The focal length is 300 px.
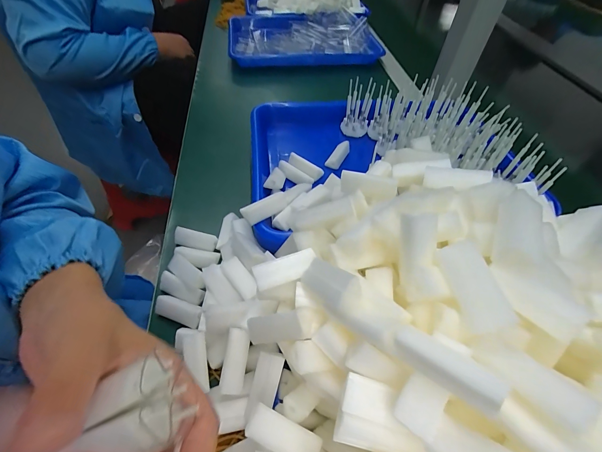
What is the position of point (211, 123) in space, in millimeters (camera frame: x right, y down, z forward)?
(-216, -246, 726)

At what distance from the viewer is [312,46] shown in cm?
69.2

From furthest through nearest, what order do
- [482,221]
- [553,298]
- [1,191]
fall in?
[1,191] > [482,221] > [553,298]

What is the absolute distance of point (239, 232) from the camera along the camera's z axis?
0.298 metres

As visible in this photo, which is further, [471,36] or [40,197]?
[471,36]

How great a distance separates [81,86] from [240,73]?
43.3 centimetres

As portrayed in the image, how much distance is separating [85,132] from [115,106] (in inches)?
6.49

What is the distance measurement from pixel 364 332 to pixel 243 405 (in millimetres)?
128

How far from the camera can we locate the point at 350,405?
0.149m

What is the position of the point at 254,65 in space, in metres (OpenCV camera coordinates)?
(-0.096, -0.332, 0.623)

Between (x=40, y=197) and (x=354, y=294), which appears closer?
(x=354, y=294)

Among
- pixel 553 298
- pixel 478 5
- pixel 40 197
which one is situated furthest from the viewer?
pixel 478 5

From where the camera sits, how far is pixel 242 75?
0.623 m

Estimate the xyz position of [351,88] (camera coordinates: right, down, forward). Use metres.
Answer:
(0.070, -0.189, 0.413)

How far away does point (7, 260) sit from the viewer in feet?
0.738

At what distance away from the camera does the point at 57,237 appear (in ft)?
0.744

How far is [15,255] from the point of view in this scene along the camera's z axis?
8.83 inches

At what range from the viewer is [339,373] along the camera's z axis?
181 millimetres

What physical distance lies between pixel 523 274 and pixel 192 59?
92.7 cm

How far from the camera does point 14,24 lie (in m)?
0.614

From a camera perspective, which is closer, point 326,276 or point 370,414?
point 370,414

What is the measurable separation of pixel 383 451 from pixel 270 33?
838mm

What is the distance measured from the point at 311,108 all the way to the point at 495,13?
0.874 feet
